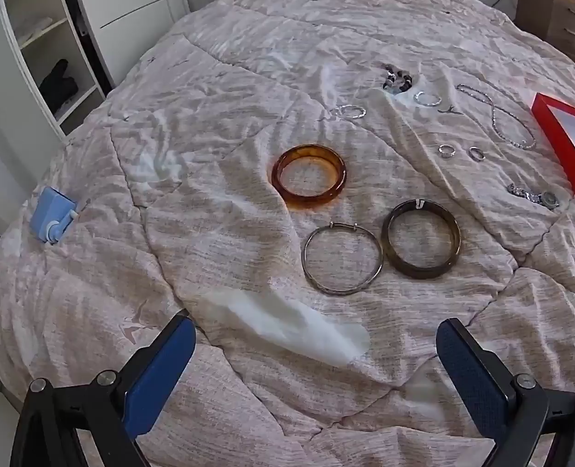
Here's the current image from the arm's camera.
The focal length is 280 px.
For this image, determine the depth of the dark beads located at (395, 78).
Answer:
The range from the camera to the dark beads located at (395, 78) is 0.373 meters.
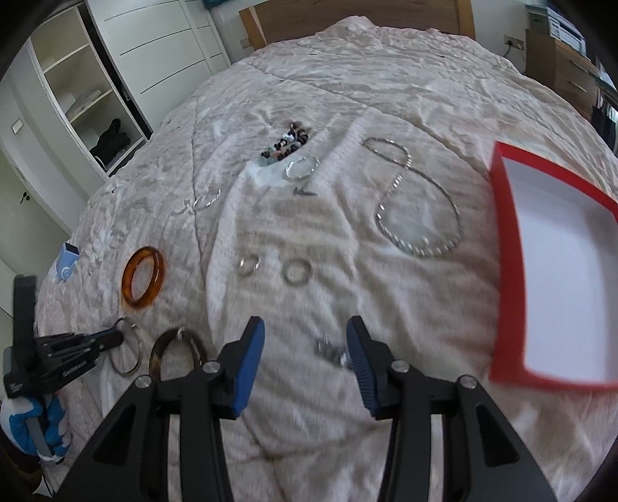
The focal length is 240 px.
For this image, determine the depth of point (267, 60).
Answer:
The range from the camera to point (267, 60) is 0.812 meters.
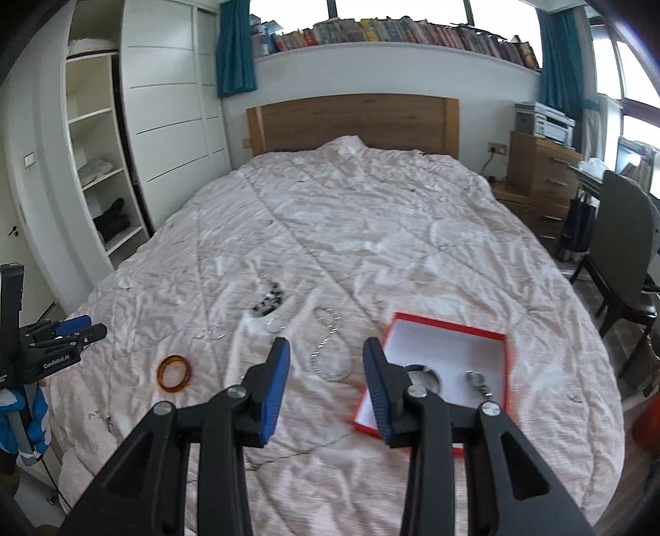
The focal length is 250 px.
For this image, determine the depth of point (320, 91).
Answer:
The range from the camera to point (320, 91) is 1.476 meters.
